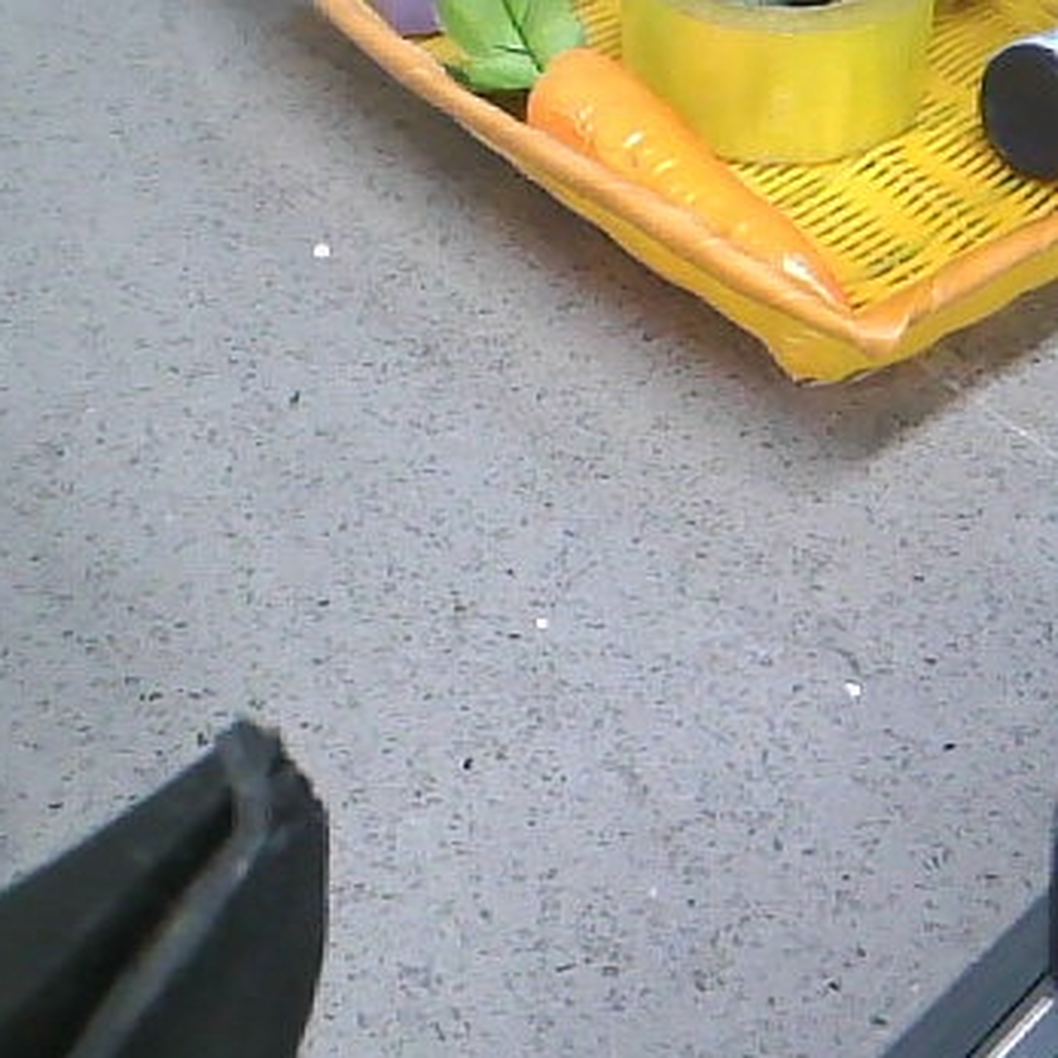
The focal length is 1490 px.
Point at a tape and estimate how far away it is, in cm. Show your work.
Location: (775, 80)
Endpoints: (623, 8), (926, 46)
Apparent size = √((926 - 623)² + (46 - 8)²) = 305 px
Physical size ≈ 10.3 cm
Depth = focal length × physical size / apparent size = 1490 × 10.3 / 305 = 50.3 cm
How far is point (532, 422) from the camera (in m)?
0.43
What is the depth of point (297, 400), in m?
0.43
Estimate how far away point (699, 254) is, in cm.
38.6
